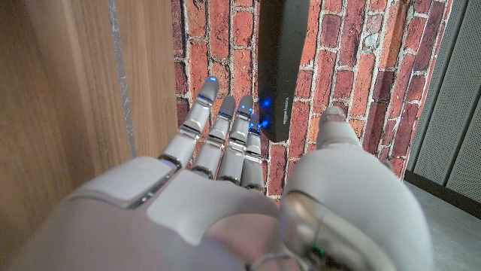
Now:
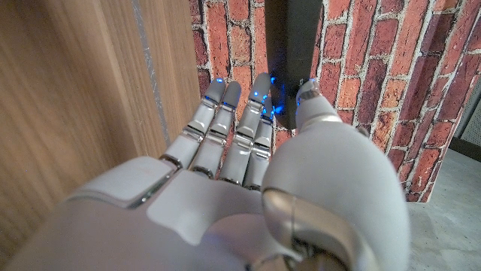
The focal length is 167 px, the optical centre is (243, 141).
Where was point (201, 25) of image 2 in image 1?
[183, 59]
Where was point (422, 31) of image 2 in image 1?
[372, 82]
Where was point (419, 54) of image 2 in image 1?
[372, 100]
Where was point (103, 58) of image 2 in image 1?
[71, 85]
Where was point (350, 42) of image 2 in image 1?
[316, 86]
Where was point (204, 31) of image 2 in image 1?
[186, 64]
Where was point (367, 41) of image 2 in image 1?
[330, 86]
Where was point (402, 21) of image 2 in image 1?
[356, 73]
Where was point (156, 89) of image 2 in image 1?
[129, 117]
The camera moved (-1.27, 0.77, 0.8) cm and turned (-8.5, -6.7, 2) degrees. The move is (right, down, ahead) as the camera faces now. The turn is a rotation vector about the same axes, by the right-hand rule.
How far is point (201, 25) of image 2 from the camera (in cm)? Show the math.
In image 1: (183, 59)
Lens distortion: small, but non-square pixels can throw off triangulation
Depth ≈ 48.6 cm
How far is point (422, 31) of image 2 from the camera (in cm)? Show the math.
In image 1: (372, 82)
Lens distortion: small, but non-square pixels can throw off triangulation
Depth ≈ 46.4 cm
